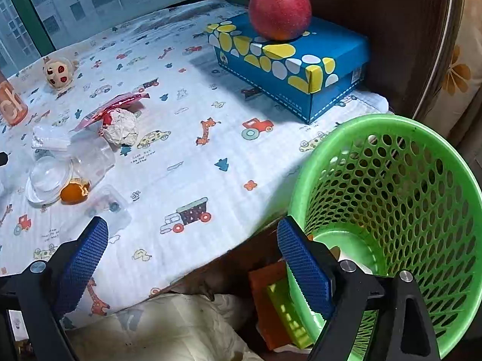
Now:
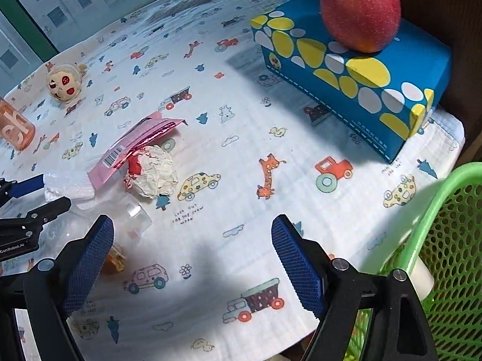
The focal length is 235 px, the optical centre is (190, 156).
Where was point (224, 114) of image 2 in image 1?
[180, 94]
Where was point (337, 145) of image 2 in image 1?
[263, 112]
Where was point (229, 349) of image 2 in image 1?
[164, 256]
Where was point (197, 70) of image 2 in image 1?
[166, 67]
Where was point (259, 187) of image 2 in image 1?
[198, 138]
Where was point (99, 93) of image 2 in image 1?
[87, 82]
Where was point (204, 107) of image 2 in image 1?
[166, 90]
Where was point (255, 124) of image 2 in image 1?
[201, 100]
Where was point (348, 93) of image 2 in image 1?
[266, 68]
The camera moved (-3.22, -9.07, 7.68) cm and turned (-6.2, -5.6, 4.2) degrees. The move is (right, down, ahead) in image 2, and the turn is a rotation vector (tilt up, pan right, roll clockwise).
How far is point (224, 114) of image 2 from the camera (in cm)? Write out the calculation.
In image 1: (180, 94)
Lens distortion: small
Corrected for the turn = (180, 94) rotated by (6.2, 5.6, -4.2) degrees = (197, 66)
Disparity in y = 66 - 114 = -48 px
Pixels from centre = 66 - 156 = -90 px
Depth = (focal length * move down - pixels from centre * move ahead) / disparity = (235 * (-9.07) - (-90) * 7.68) / (-48) = (-2131.45 - (-691.2)) / (-48) = -1440.25 / (-48) = 30.0 cm
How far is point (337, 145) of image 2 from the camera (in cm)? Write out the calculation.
In image 1: (263, 112)
Lens distortion: too large to triangulate
Estimated depth ~ 21.3 cm
